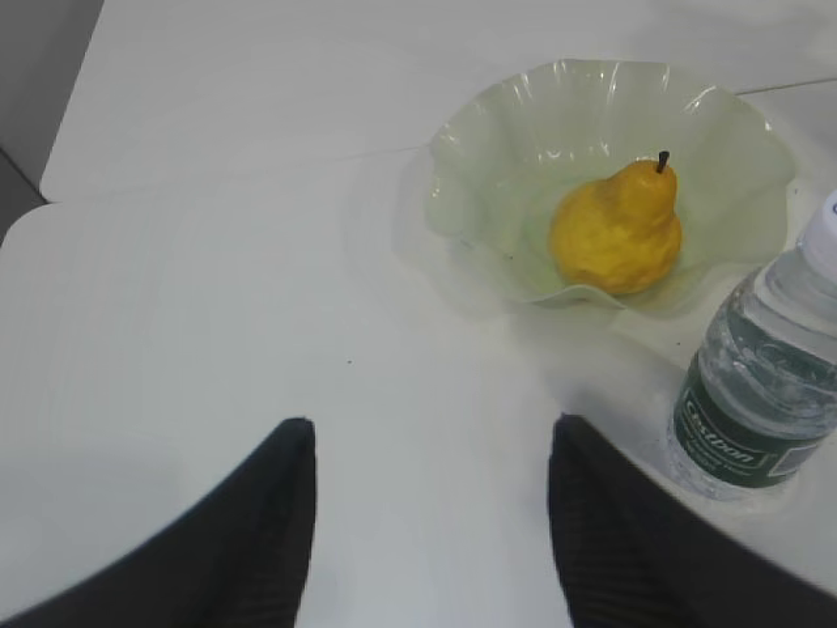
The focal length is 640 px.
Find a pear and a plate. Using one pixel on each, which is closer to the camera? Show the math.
Pear: at (617, 233), depth: about 35.2 cm
Plate: at (488, 157), depth: about 45.0 cm
Depths: 35.2 < 45.0
Closer: pear
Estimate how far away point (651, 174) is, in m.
0.337
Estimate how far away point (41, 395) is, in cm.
40.2
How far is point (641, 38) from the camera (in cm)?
55.7
